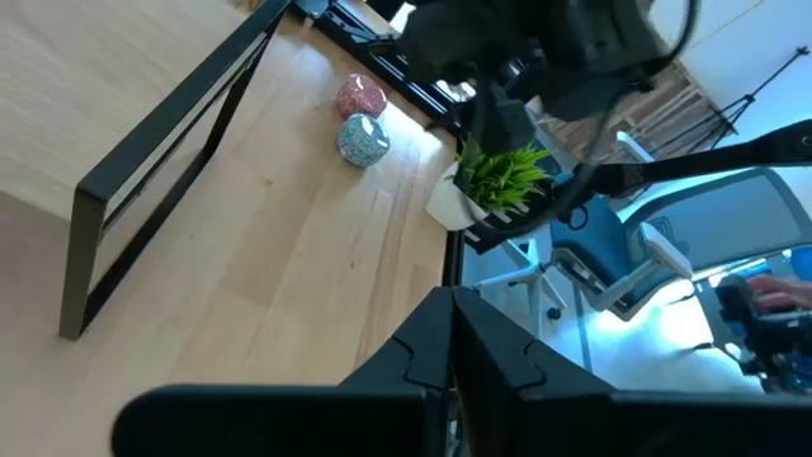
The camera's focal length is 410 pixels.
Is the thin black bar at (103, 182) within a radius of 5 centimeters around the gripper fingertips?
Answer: no
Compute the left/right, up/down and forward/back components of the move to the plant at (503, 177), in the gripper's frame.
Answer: 9.7 centimeters to the right, 4.8 centimeters down and 37.8 centimeters forward
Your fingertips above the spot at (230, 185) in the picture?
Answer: no
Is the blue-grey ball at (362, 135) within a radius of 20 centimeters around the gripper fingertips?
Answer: no
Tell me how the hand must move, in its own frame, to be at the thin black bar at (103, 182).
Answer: 12.4 centimeters to the left, 2.1 centimeters up and 5.1 centimeters forward
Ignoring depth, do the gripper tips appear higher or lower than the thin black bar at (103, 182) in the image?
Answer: lower
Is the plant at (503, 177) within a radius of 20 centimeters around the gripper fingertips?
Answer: no
